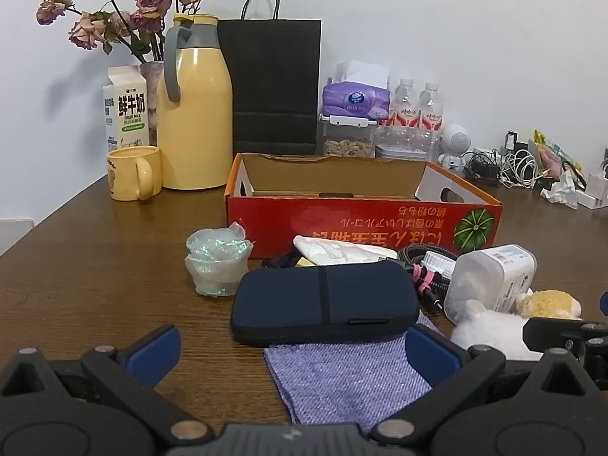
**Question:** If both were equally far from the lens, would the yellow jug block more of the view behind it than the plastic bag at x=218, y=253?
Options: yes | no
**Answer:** yes

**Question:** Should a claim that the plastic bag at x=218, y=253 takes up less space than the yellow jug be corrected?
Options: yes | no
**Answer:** no

